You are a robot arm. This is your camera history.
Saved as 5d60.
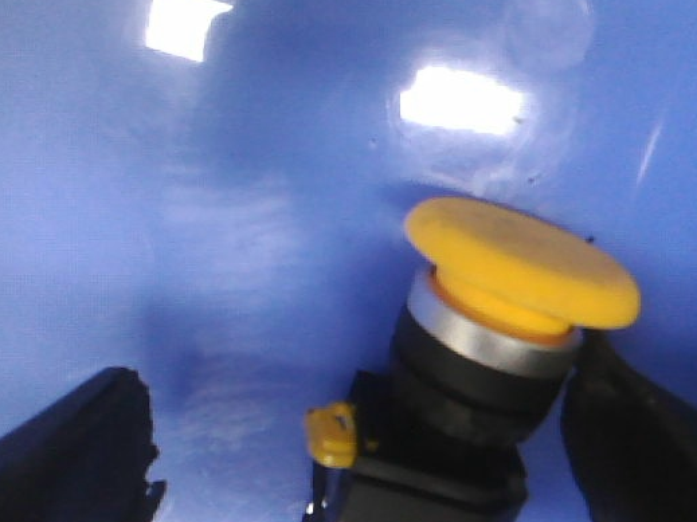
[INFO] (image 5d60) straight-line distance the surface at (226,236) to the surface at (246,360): 2.5 centimeters
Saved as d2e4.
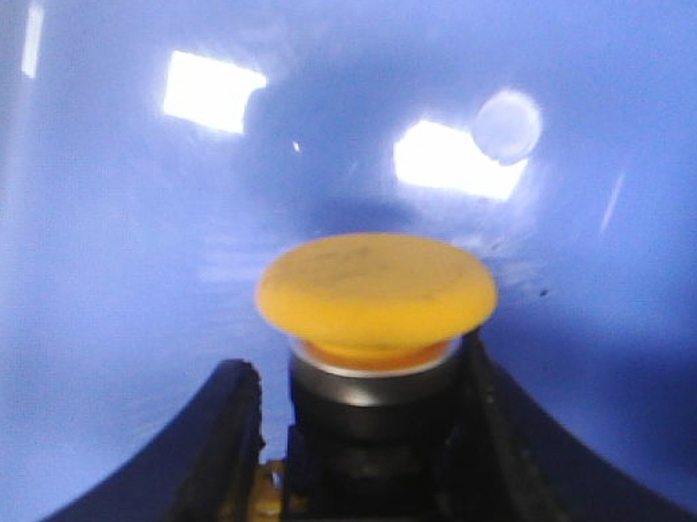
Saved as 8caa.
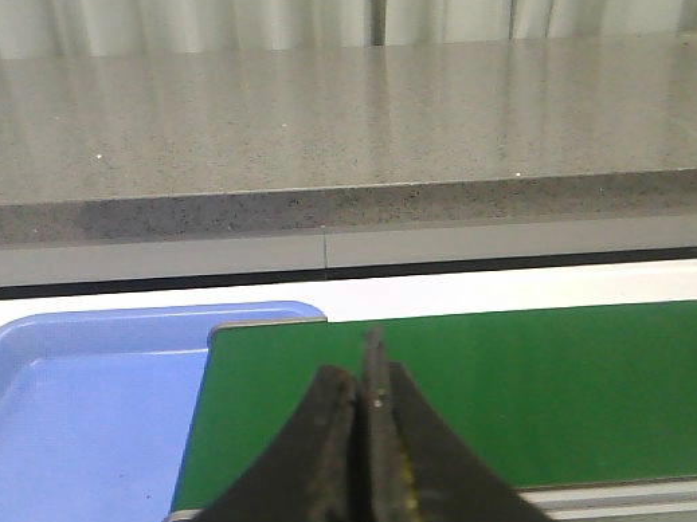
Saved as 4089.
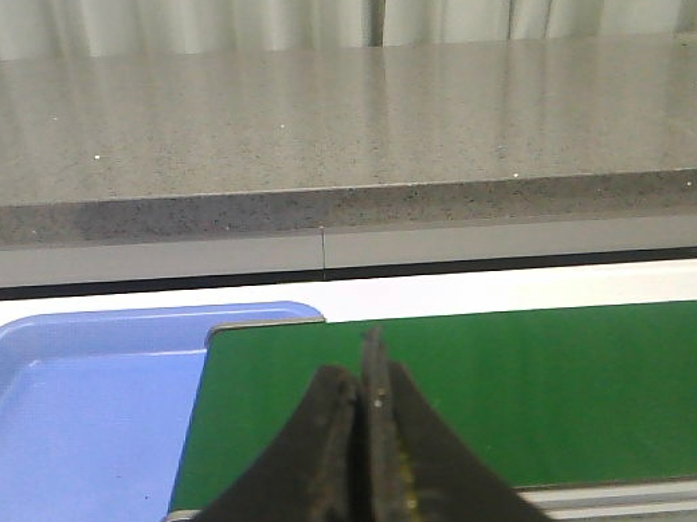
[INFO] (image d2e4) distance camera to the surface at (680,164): 14.5 centimeters
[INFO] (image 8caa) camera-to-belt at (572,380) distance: 37.5 centimeters
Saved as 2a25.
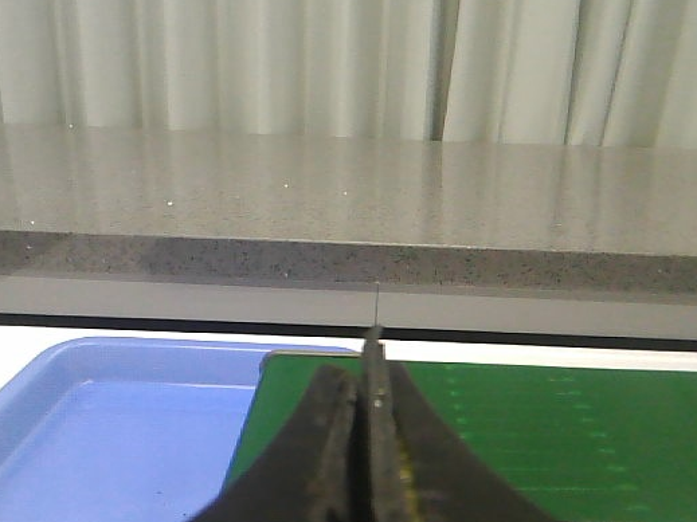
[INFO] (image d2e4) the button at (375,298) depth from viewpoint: 10.2 centimeters
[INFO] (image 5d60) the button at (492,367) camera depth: 10.0 centimeters
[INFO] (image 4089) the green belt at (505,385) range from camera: 37.3 centimeters
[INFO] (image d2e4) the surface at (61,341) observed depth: 15.8 centimeters
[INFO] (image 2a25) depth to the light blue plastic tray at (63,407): 48.1 centimeters
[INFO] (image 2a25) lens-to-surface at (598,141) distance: 103.6 centimeters
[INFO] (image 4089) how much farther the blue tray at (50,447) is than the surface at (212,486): 11.2 centimeters
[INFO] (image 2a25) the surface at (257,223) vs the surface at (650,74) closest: the surface at (257,223)
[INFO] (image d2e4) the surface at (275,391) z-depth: 16.0 centimeters
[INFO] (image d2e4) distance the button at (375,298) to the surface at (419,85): 6.0 centimeters
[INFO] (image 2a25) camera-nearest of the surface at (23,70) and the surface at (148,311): the surface at (148,311)
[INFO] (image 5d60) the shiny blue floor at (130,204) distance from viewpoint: 11.8 centimeters
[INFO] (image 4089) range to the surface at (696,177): 57.4 centimeters
